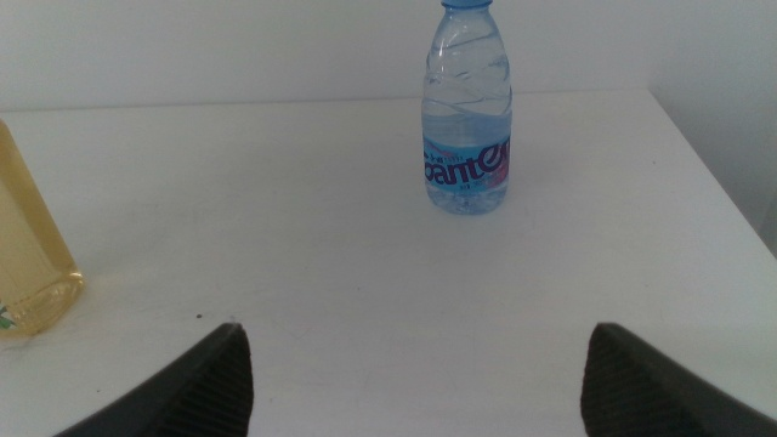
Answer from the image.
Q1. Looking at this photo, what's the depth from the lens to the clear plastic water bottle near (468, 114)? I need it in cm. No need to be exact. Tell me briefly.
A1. I'd estimate 36 cm.

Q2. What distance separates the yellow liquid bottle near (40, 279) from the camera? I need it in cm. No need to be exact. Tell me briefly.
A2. Its depth is about 34 cm.

